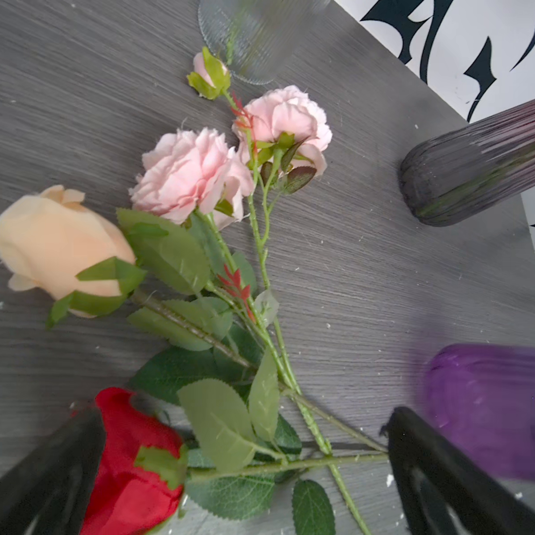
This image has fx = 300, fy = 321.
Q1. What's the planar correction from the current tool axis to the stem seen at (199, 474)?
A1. 20 mm left / 74 mm down

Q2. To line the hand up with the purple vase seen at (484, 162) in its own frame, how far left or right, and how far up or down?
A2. 262 mm right / 28 mm up

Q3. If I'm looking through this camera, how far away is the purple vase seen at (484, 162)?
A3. 318 mm

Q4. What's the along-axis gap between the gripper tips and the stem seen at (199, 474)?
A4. 28 mm

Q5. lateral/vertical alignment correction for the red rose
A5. 42 mm left / 47 mm down

